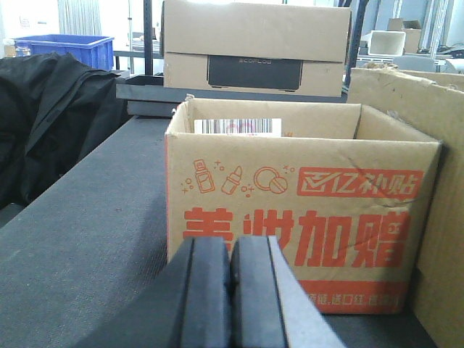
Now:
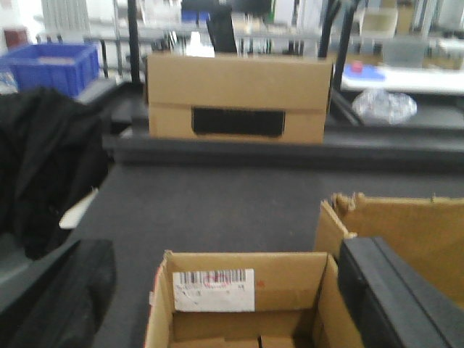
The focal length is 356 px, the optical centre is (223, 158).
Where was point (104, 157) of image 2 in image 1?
[117, 118]
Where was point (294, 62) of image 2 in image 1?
[312, 7]
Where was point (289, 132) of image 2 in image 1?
[306, 85]
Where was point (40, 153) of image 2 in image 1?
[53, 111]
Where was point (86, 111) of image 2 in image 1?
[101, 75]
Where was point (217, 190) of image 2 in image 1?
hidden
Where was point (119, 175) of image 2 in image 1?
[133, 124]
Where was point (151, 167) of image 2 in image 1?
[165, 120]
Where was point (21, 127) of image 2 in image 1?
[35, 88]
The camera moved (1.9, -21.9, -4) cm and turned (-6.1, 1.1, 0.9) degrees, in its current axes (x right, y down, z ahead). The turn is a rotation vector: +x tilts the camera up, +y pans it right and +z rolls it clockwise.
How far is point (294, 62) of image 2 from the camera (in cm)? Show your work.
Same point in image 1: (312, 7)
Lens distortion: small
Without the rotation = (312, 7) rotated by (6.1, -1.1, -0.9) degrees = (307, -41)
Parallax in y = -41 - 62 = -103 px
Pixels from centre = -41 - 158 = -199 px
Depth = (focal length × move down - pixels from centre × move ahead) / parallax = (356 × (-21.9) - (-199) × (-4)) / (-103) = (-7796.4 - 796) / (-103) = -8592.4 / (-103) = 83.4 cm
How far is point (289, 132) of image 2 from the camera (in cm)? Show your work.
Same point in image 1: (306, 85)
Lens distortion: small
Without the rotation = (306, 85) rotated by (6.1, -1.1, -0.9) degrees = (300, 44)
Parallax in y = 44 - 132 = -88 px
Pixels from centre = 44 - 158 = -114 px
Depth = (focal length × move down - pixels from centre × move ahead) / parallax = (356 × (-21.9) - (-114) × (-4)) / (-88) = (-7796.4 - 456) / (-88) = -8252.4 / (-88) = 93.8 cm
